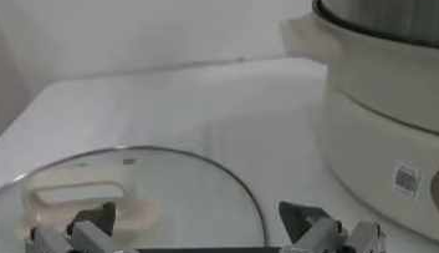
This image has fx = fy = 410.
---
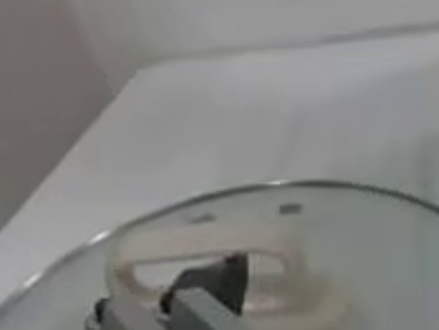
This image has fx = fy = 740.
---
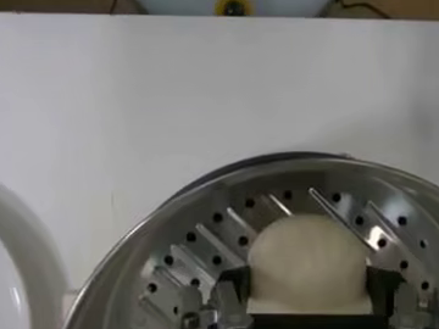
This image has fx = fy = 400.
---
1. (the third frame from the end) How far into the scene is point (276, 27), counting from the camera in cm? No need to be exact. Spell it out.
sixty-five centimetres
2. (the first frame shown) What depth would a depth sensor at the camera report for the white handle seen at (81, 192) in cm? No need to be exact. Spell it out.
thirty-one centimetres
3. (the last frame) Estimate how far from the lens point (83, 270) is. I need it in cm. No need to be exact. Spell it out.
forty-four centimetres
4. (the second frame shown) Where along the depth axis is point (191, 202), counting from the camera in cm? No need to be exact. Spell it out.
forty-eight centimetres
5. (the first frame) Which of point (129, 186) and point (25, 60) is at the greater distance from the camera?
point (25, 60)
